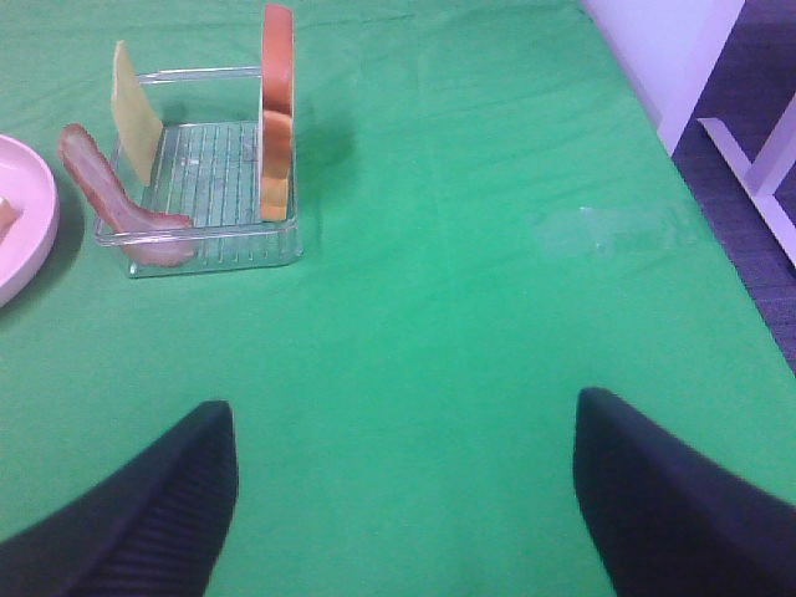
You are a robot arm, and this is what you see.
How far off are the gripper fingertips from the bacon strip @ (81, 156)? 36.2 cm
